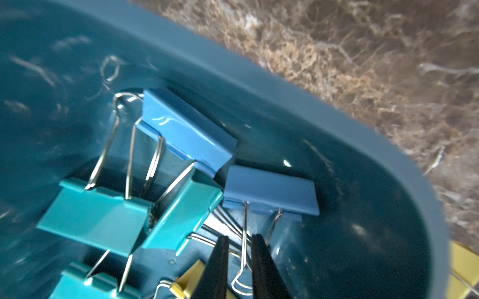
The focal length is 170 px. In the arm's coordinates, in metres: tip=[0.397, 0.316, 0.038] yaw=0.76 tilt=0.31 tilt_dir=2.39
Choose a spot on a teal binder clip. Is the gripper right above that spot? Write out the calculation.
Teal binder clip: at (90, 215)
Where the gripper would land: (238, 227)
Offset right in the picture ≈ -0.084 m
Offset up in the picture ≈ 0.015 m
Picture right, in the arm's axes = (cos(yaw), sin(yaw)) = (cos(0.76), sin(0.76)) = (0.725, 0.689)
Picture up, in the arm's axes = (-sin(yaw), cos(yaw)) = (-0.689, 0.725)
Move = offset right · picture right + offset up · picture up = -0.084 · (0.725, 0.689) + 0.015 · (-0.689, 0.725) = (-0.071, -0.047) m
Target = tip + move = (0.397, 0.316) + (-0.071, -0.047) = (0.326, 0.269) m
Length of the move = √((-0.071)² + (-0.047)²) = 0.085 m
Lined up (within 0.02 m)? 0.085 ≥ 0.02, so no
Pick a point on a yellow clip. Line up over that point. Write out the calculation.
Yellow clip: at (178, 288)
Where the gripper would land: (238, 227)
Offset right in the picture ≈ -0.042 m
Offset up in the picture ≈ -0.044 m
Picture right, in the arm's axes = (cos(yaw), sin(yaw)) = (cos(0.76), sin(0.76)) = (0.725, 0.689)
Picture up, in the arm's axes = (-sin(yaw), cos(yaw)) = (-0.689, 0.725)
Move = offset right · picture right + offset up · picture up = -0.042 · (0.725, 0.689) + (-0.044) · (-0.689, 0.725) = (0.000, -0.061) m
Target = tip + move = (0.397, 0.316) + (0.000, -0.061) = (0.397, 0.255) m
Length of the move = √(0.000² + (-0.061)²) = 0.061 m
Already lined up (within 0.02 m)? 0.061 ≥ 0.02, so no
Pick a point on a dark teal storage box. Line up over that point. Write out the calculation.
Dark teal storage box: at (52, 118)
Where the gripper would land: (238, 227)
Offset right in the picture ≈ -0.086 m
Offset up in the picture ≈ 0.065 m
Picture right, in the arm's axes = (cos(yaw), sin(yaw)) = (cos(0.76), sin(0.76)) = (0.725, 0.689)
Picture up, in the arm's axes = (-sin(yaw), cos(yaw)) = (-0.689, 0.725)
Move = offset right · picture right + offset up · picture up = -0.086 · (0.725, 0.689) + 0.065 · (-0.689, 0.725) = (-0.107, -0.012) m
Target = tip + move = (0.397, 0.316) + (-0.107, -0.012) = (0.290, 0.304) m
Length of the move = √((-0.107)² + (-0.012)²) = 0.108 m
Already lined up (within 0.02 m)? 0.108 ≥ 0.02, so no
